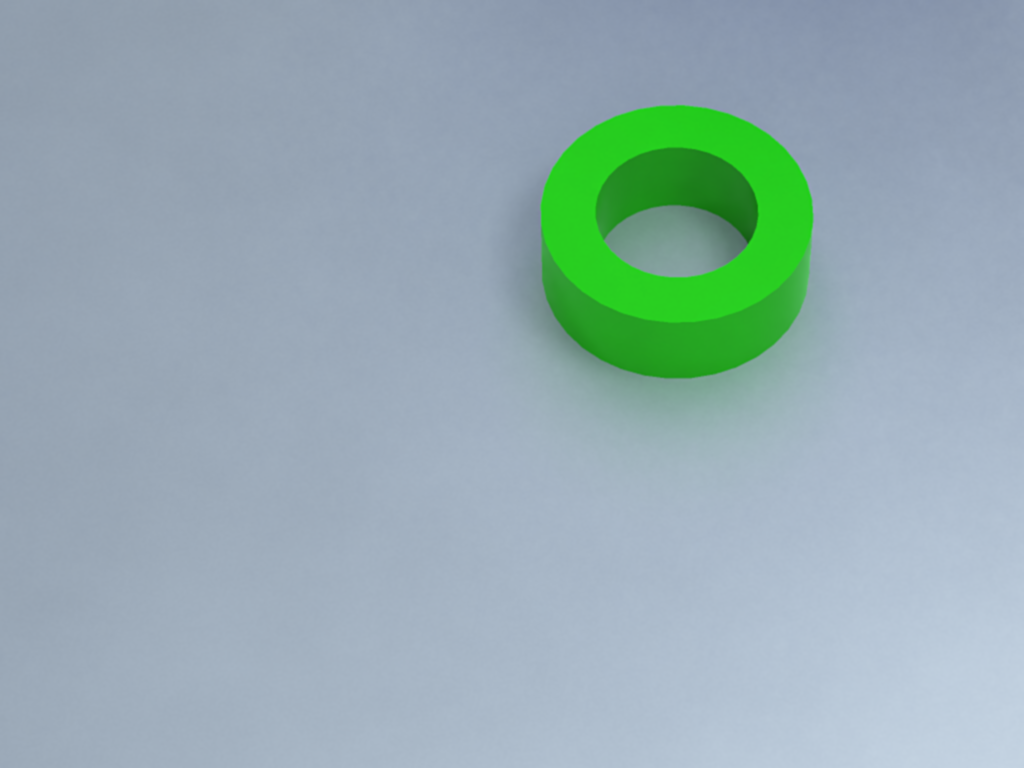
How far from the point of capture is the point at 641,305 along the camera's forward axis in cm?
72.4

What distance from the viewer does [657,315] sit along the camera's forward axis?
72.3 centimetres

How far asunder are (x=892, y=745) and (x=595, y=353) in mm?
103

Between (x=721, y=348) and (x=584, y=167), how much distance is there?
4.6 cm

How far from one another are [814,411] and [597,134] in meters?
0.07

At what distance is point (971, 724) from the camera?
0.69 meters

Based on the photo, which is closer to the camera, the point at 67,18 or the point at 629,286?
the point at 629,286

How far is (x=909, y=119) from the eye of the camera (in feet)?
2.54

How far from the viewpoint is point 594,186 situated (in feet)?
2.43

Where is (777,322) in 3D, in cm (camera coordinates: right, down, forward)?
(5.2, -1.2, 73.6)

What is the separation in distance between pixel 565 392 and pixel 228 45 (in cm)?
11.3

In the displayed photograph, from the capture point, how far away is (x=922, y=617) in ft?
2.31

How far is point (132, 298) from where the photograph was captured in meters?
0.75

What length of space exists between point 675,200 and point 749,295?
0.04 m

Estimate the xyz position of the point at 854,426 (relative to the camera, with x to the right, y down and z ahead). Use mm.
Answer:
(67, 8, 730)

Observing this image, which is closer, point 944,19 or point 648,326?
point 648,326

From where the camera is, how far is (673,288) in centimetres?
72.7

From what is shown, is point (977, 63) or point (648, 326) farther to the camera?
point (977, 63)

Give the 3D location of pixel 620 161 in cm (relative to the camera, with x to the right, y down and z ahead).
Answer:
(2.2, -4.4, 74.4)

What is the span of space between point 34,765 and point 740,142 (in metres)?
0.19

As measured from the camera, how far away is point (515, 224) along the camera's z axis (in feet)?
2.49
